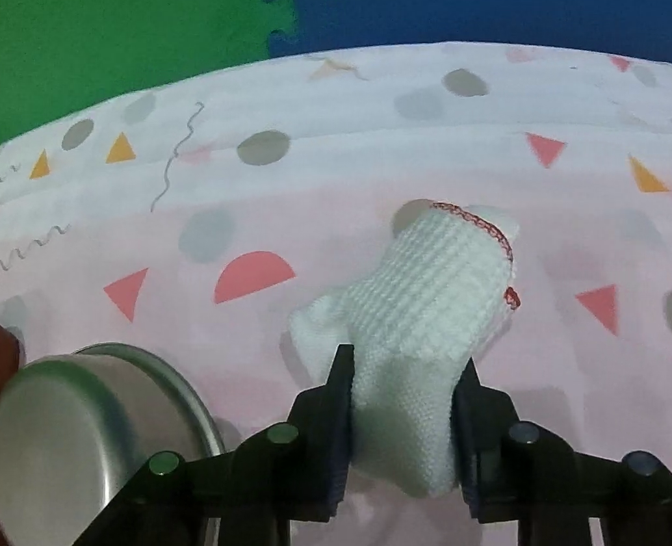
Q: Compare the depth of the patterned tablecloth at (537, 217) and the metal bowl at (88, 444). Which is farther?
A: the patterned tablecloth
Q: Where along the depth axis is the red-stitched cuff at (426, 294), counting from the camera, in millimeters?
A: approx. 109 millimeters
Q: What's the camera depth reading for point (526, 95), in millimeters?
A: approx. 232 millimeters
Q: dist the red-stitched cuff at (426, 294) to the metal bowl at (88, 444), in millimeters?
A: approx. 122 millimeters
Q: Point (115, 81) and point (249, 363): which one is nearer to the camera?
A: point (249, 363)
